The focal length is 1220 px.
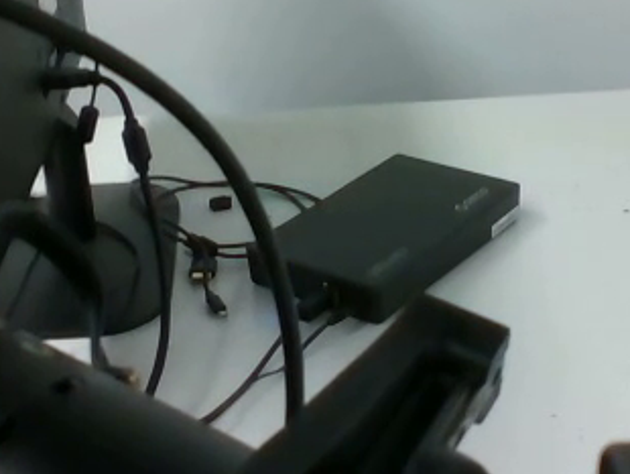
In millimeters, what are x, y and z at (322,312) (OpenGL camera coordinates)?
(5, -50, -813)

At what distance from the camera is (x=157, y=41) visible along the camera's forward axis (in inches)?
49.66

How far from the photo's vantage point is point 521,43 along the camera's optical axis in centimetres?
126.9

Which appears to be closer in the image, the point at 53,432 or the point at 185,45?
the point at 53,432

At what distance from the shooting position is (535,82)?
1292 mm

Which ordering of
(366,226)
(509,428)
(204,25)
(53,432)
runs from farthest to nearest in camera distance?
(204,25) > (366,226) > (509,428) > (53,432)

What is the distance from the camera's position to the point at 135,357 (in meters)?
0.779

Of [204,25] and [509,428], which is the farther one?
[204,25]

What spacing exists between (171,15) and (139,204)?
13.95 inches

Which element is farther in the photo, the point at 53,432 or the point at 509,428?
the point at 509,428

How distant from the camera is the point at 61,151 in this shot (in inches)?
33.05

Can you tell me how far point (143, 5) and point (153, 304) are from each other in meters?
0.504

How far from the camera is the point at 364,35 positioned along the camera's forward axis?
1.260m

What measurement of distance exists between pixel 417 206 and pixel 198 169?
0.234 m

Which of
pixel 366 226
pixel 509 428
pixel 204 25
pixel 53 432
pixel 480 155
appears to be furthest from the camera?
pixel 204 25

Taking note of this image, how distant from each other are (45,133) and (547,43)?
0.647 m

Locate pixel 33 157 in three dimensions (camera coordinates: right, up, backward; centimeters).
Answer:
(-17.4, 4.9, -76.0)

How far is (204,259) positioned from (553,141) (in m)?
0.361

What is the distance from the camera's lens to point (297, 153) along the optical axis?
1.074 m

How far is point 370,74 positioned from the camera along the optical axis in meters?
1.281

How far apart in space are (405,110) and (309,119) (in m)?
0.091

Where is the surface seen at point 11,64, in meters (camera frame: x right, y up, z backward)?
(-0.176, 0.101, -0.714)

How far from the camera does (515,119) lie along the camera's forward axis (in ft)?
3.691
